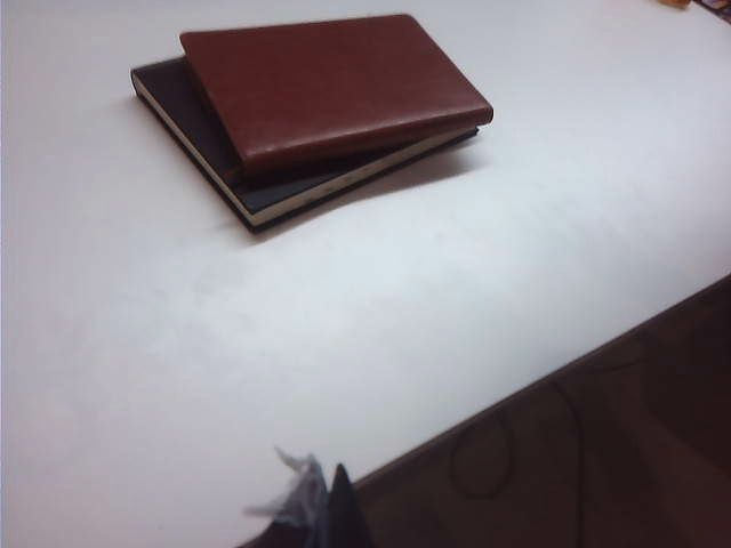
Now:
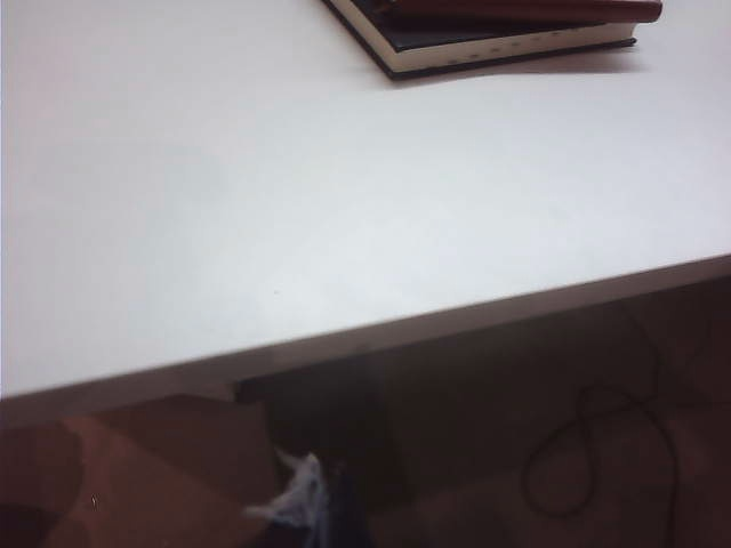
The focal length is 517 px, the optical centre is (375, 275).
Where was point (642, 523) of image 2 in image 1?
[557, 487]
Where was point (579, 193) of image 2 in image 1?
[432, 332]
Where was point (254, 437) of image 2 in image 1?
hidden
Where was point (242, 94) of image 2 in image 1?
[104, 288]
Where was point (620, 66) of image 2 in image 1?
[468, 164]
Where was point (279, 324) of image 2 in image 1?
out of view
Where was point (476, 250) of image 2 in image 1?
[344, 425]
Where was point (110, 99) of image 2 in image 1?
out of view
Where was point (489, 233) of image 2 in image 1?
[354, 401]
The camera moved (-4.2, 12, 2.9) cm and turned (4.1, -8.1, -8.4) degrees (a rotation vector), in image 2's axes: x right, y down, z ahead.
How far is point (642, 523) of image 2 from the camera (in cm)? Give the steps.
In image 1: (557, 487)
Lens distortion: small
Corrected for the turn = (557, 487) rotated by (-4.1, 8.1, 8.4) degrees = (612, 579)
Shift in y = 579 - 523 = 56 px
Pixels from centre = 579 - 275 = 304 px
Depth = (focal length · move down - pixels from centre · move ahead) / shift = (517 · 12 - 304 · 2.9) / 56 = (6204 - 881.6) / 56 = 5322.4 / 56 = 95.0 cm
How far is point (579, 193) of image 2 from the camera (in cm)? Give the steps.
In image 1: (432, 332)
Lens distortion: small
Corrected for the turn = (432, 332) rotated by (-4.1, 8.1, 8.4) degrees = (496, 385)
Shift in y = 385 - 193 = 192 px
Pixels from centre = 385 - 275 = 110 px
Depth = (focal length · move down - pixels from centre · move ahead) / shift = (517 · 12 - 110 · 2.9) / 192 = (6204 - 319) / 192 = 5885 / 192 = 30.7 cm
